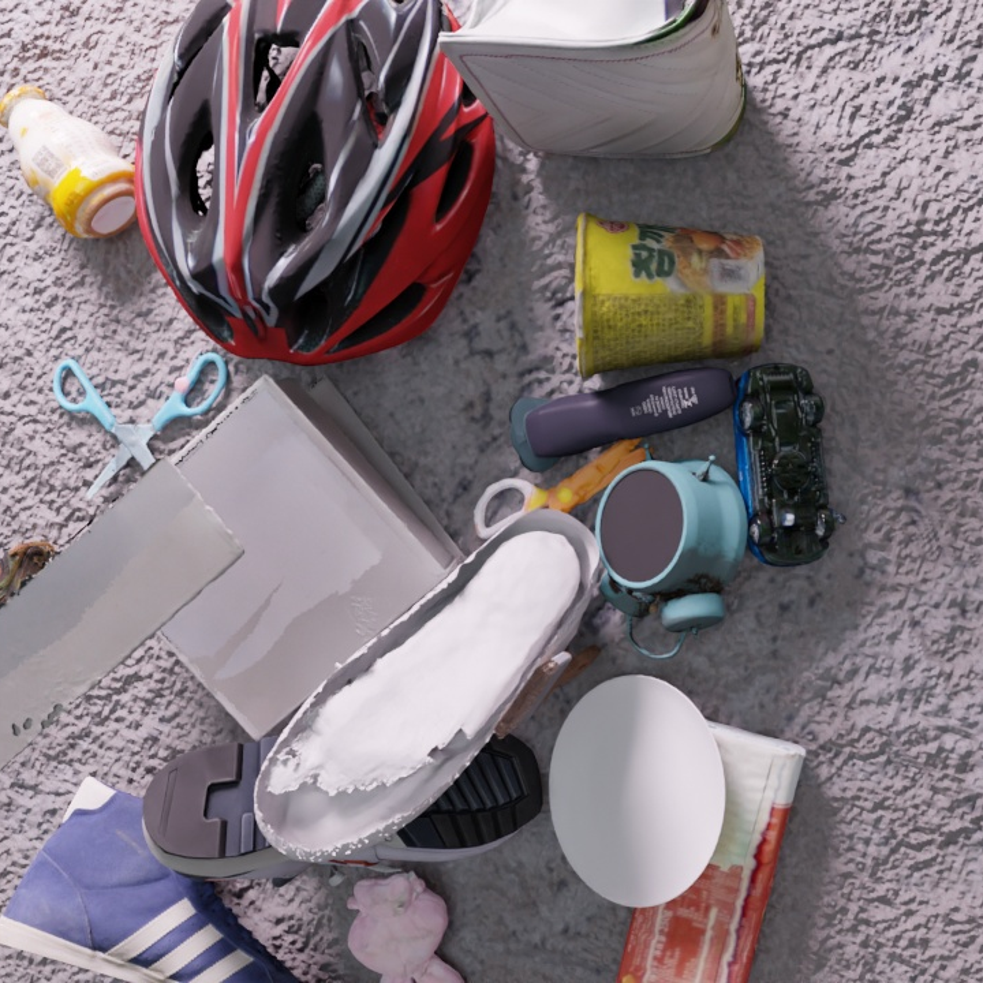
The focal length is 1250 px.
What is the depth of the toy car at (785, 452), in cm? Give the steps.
Edges: (771, 362), (798, 566)
Real span across the view ≈ 12.2 cm
Span in pixels = √((798 - 771)² + (566 - 362)²) = 206 px
Depth = focal length · real span / span in pixels = 1250 · 12.2 / 206 = 74.0 cm
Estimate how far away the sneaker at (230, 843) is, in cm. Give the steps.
Edges: (144, 816), (544, 786)
Real span across the view ≈ 24.6 cm
Span in pixels = √((544 - 144)² + (816 - 786)²) = 401 px
Depth = focal length · real span / span in pixels = 1250 · 24.6 / 401 = 76.7 cm
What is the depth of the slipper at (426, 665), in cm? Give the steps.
Edges: (273, 847), (589, 532)
Real span across the view ≈ 25.5 cm
Span in pixels = √((589 - 273)² + (847 - 532)²) = 446 px
Depth = focal length · real span / span in pixels = 1250 · 25.5 / 446 = 71.5 cm
